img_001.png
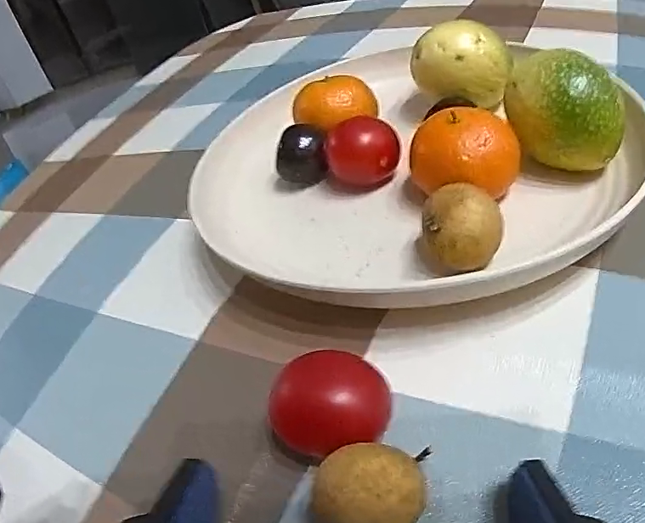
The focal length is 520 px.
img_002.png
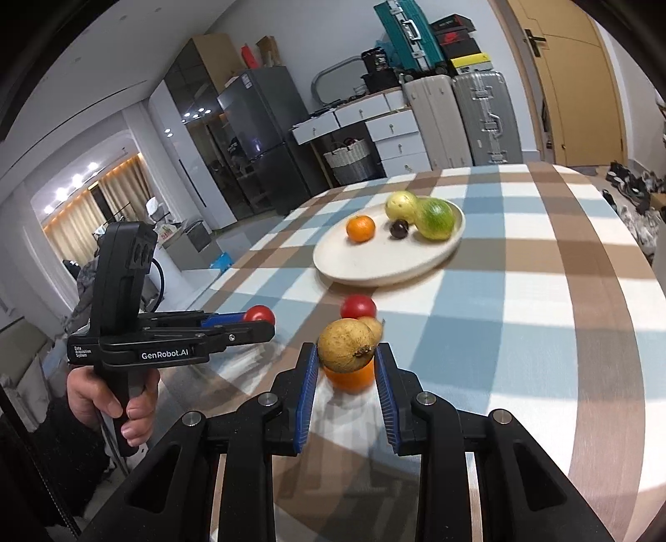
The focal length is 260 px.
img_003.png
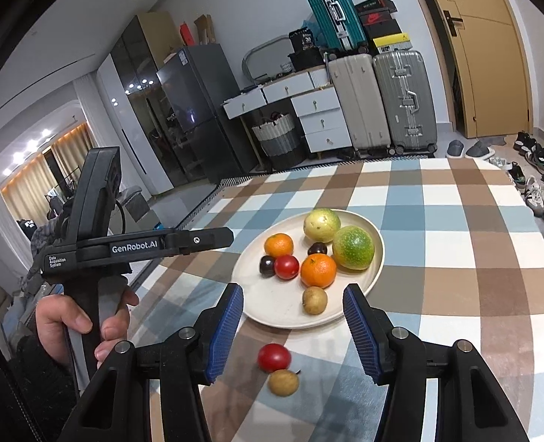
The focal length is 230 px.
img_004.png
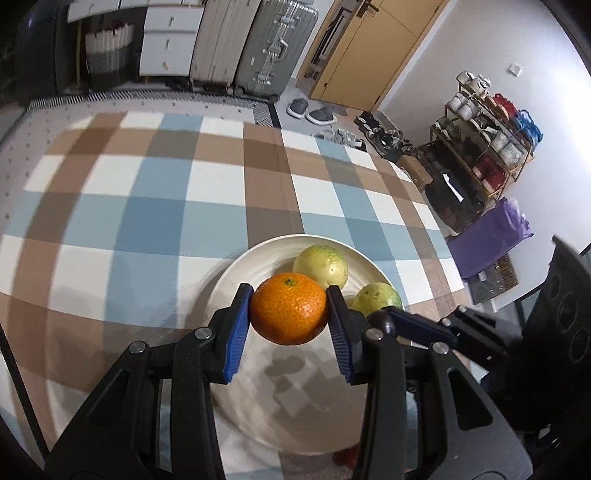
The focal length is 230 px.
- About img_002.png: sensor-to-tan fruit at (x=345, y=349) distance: 11.9 centimetres.
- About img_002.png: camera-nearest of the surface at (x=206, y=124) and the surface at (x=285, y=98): The surface at (x=285, y=98).
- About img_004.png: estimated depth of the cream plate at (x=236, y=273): 17.4 centimetres.
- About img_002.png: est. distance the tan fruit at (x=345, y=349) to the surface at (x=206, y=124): 309.9 centimetres.
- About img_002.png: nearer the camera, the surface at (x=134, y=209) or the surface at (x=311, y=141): The surface at (x=311, y=141).
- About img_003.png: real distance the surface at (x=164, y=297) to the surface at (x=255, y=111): 214.4 centimetres.
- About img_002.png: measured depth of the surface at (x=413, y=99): 126.6 centimetres.
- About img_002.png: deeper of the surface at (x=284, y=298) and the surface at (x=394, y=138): The surface at (x=394, y=138).
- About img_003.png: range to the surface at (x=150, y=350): 7.1 centimetres.
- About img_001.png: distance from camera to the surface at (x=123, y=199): 30.4 centimetres.
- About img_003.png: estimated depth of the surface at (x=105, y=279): 15.7 centimetres.
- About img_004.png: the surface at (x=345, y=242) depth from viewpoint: 27.2 centimetres.
